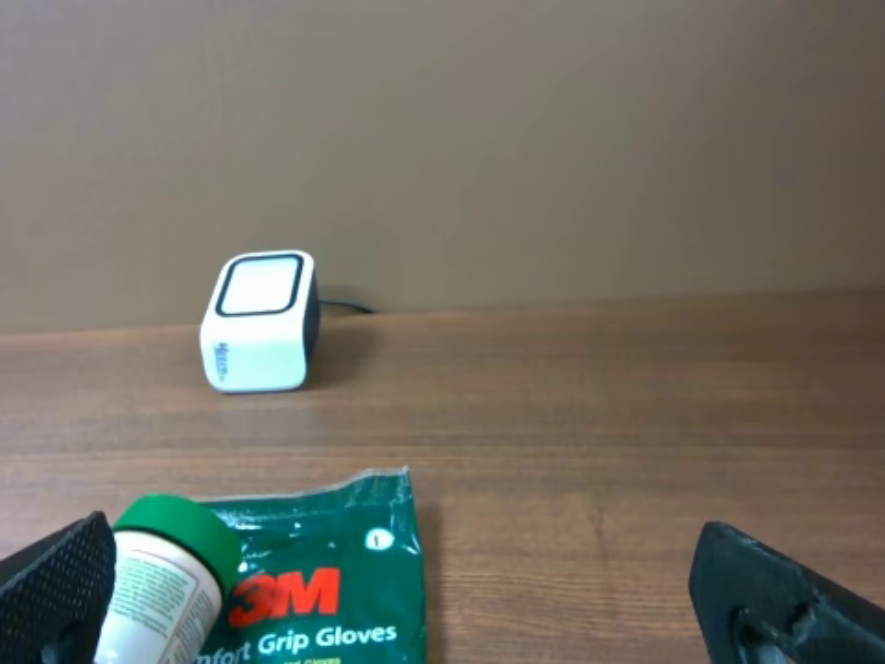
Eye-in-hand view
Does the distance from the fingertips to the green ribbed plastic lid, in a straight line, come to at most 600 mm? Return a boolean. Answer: True
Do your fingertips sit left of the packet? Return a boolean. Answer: False
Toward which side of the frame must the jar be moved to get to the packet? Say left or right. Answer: Right.
